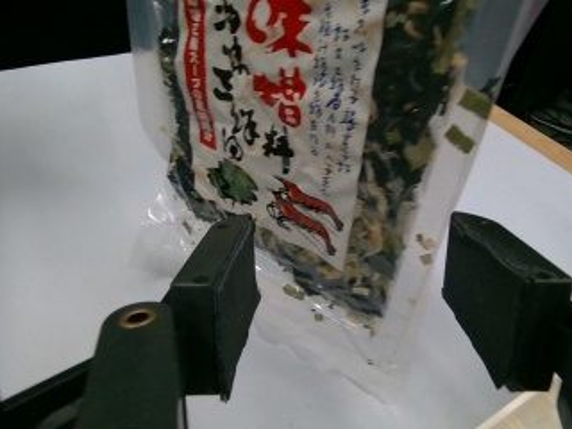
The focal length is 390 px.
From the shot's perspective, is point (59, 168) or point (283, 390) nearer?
point (283, 390)

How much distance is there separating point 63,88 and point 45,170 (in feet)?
0.466

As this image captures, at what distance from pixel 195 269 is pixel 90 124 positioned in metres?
0.384

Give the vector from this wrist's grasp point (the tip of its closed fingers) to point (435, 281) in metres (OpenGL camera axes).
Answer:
(0.089, -0.042, -0.160)

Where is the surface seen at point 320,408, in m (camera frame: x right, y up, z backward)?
(0.020, -0.108, -0.214)

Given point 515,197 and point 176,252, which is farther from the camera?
point 515,197

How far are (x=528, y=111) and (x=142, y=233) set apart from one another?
1901mm

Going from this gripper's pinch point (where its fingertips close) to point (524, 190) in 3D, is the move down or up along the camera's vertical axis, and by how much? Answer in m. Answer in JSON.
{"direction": "up", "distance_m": 0.030}

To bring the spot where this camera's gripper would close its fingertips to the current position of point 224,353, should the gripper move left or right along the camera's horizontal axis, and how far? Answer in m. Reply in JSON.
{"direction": "left", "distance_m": 0.029}

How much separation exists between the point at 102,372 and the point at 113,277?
0.802 feet

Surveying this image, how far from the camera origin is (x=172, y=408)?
4.7 cm

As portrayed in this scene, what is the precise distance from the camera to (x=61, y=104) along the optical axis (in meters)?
0.424

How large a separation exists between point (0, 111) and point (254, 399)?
38.8 centimetres

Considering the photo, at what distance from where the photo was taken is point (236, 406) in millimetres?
219

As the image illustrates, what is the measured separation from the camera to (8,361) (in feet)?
0.777

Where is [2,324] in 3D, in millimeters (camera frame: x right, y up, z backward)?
(-174, -68, -253)

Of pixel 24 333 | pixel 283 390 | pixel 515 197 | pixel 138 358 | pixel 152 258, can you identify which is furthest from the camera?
pixel 515 197

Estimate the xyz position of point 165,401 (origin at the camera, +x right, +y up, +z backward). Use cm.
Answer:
(-1.5, -2.3, -4.9)

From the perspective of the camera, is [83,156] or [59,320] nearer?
[59,320]

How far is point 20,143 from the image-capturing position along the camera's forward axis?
37.7 cm

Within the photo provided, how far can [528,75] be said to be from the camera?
1.413 metres

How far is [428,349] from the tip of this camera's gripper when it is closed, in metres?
0.159

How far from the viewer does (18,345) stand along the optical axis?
244 millimetres

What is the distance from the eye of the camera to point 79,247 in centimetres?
29.5

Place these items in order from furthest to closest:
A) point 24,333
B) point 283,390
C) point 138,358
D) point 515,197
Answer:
point 515,197, point 24,333, point 283,390, point 138,358

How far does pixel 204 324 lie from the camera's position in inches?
2.73

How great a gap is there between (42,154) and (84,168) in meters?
0.047
